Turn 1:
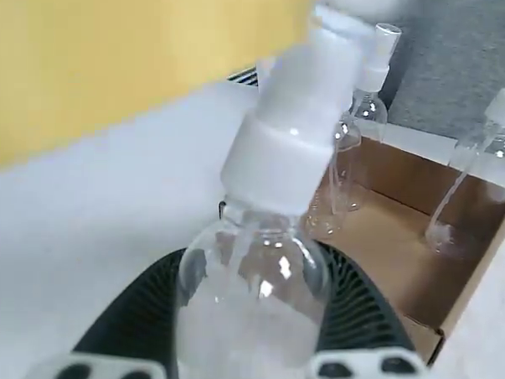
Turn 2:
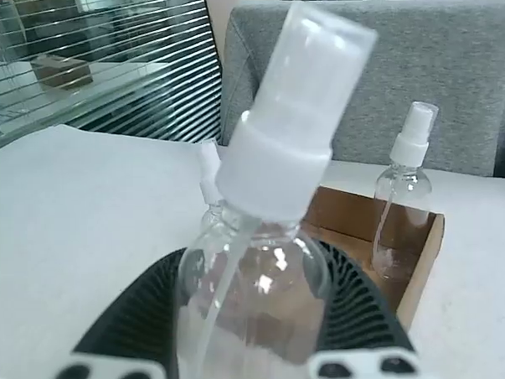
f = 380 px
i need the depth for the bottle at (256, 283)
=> 95 mm
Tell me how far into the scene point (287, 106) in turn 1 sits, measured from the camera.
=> 84 mm
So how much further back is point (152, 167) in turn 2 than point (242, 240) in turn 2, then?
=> 479 mm
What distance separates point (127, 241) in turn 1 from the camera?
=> 288 mm
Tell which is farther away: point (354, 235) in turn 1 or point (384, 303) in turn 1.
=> Point (354, 235) in turn 1
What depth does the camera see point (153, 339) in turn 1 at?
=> 86 mm
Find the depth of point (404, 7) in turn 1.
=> 389 mm
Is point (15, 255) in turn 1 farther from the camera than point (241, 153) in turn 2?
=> Yes
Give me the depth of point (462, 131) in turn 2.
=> 424 mm
